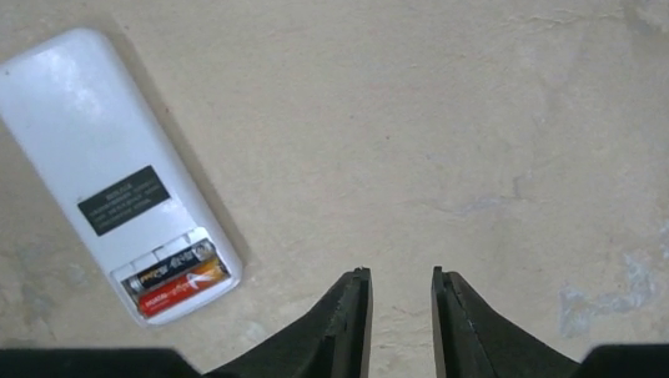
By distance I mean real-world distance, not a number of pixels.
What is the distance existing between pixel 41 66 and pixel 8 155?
5.1 centimetres

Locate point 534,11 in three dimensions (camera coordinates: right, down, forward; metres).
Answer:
(0.097, -0.086, 0.249)

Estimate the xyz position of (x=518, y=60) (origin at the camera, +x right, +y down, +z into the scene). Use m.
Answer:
(0.090, -0.063, 0.254)

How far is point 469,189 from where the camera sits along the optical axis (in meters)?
0.266

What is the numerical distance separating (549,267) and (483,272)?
3.6 cm

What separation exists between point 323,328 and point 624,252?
237 mm

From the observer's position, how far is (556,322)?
0.280 m

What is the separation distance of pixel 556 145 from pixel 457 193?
56 millimetres

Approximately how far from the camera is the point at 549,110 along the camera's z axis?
0.847 feet

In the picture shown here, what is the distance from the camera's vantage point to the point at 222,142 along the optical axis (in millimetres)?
264

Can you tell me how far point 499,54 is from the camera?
0.253m

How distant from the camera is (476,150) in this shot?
0.263 meters

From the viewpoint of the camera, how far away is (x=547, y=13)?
0.249 metres

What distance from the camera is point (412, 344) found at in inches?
11.15

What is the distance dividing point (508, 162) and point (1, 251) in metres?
0.246

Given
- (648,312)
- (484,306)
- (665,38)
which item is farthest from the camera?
(648,312)

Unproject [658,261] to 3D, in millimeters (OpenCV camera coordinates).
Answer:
(175, 40, 273)

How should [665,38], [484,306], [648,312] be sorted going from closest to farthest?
[484,306]
[665,38]
[648,312]

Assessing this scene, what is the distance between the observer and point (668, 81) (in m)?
0.254

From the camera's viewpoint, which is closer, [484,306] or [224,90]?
[484,306]

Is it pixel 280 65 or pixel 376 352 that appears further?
pixel 376 352

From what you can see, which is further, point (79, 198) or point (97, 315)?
point (97, 315)
